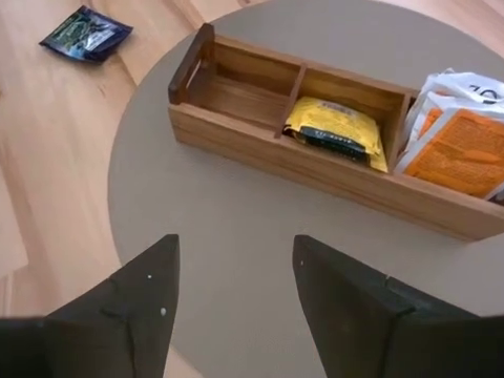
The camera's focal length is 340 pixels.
Which side of centre, left or right, is the only one the dark packet at column 88, row 37 is absent from?
Answer: right
If you covered the left half of this photo with your hand, would most of the dark packet at column 88, row 37 still be visible?
Answer: no
